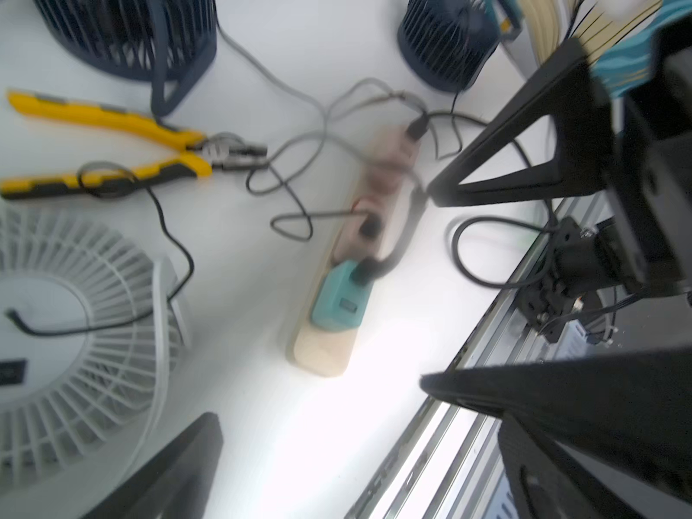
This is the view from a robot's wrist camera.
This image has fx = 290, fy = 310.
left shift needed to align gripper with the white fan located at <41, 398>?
yes
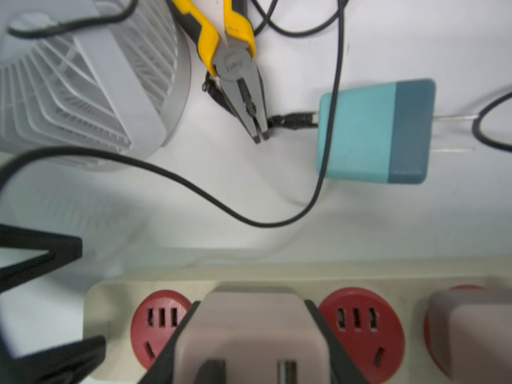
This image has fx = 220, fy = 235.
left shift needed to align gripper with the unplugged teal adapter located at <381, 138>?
no
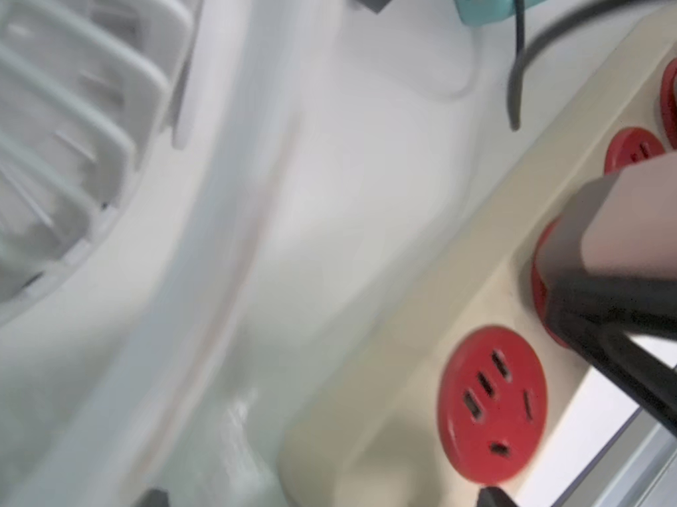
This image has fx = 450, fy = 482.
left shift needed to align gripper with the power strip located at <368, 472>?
no
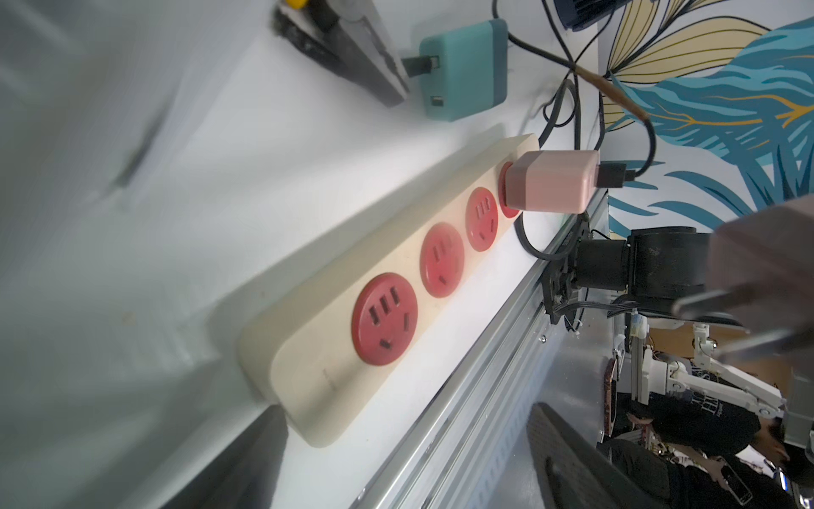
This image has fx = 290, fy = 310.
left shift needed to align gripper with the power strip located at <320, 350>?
yes
